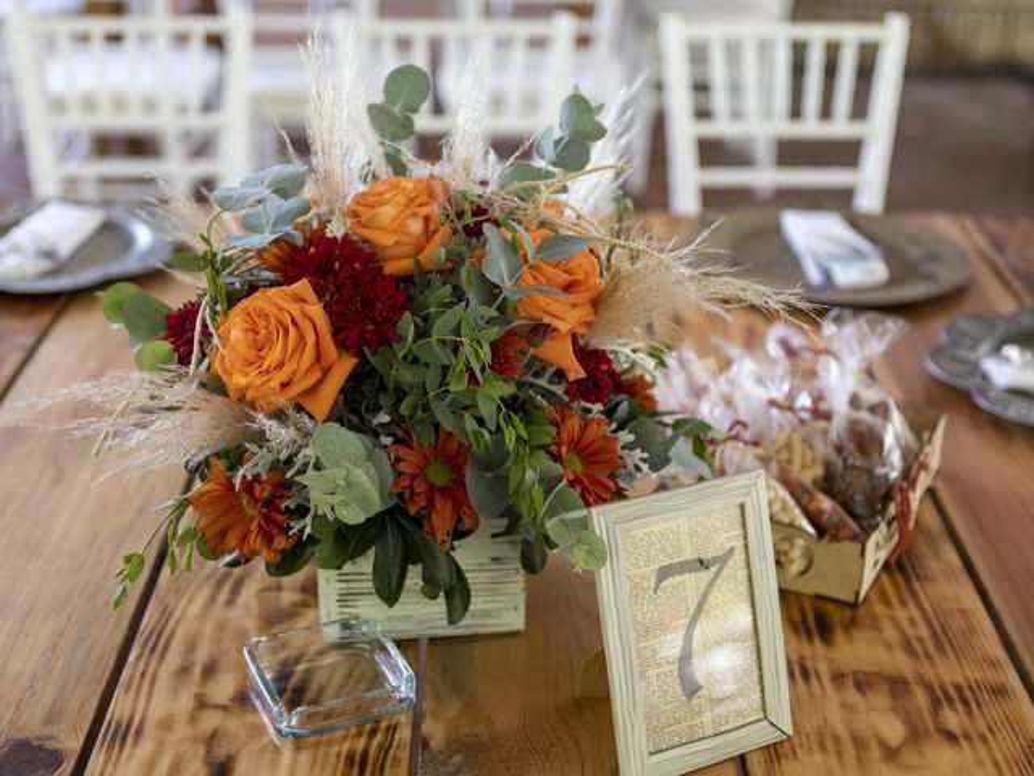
Prompt: If you measured from the camera, would the silver charger plate located at [891, 233] or the wooden planter box located at [427, 613] be closer?
Response: wooden planter box

Prompt: How far is the wooden basket located at [857, 556] from me, looking through this camera? Answer in cm.
Response: 148

Prompt: i need the depth for the printed book page
Answer in cm.
Response: 135

Prompt: Taking depth into account, what's the distance between the wooden planter box located at [427, 613] and the point at [666, 598]? Answer in cm.
Response: 21

